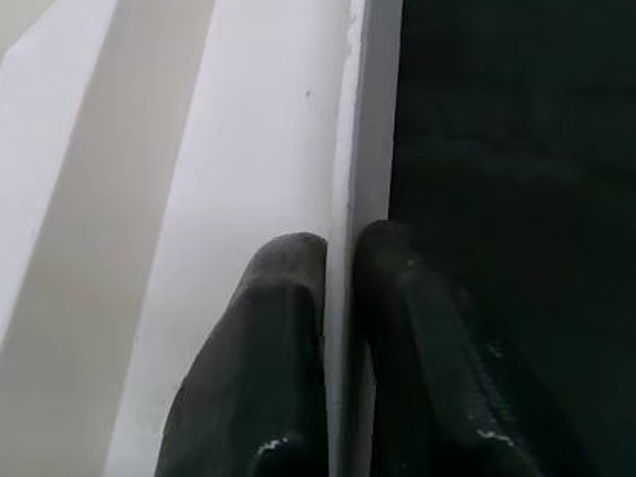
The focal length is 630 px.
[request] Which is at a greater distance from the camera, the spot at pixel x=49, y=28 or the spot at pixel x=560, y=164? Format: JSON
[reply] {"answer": "spot at pixel x=49, y=28"}
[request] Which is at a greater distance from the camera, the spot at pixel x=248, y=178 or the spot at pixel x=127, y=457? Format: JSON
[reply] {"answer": "spot at pixel x=248, y=178"}
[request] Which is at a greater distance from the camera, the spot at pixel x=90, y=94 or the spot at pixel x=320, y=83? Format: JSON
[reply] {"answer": "spot at pixel x=320, y=83"}
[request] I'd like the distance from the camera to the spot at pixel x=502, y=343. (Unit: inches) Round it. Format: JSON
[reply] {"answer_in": 3}
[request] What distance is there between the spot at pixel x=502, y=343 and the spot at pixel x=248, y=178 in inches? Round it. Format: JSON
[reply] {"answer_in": 3}
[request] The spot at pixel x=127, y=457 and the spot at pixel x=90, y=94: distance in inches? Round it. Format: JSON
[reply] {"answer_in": 3}
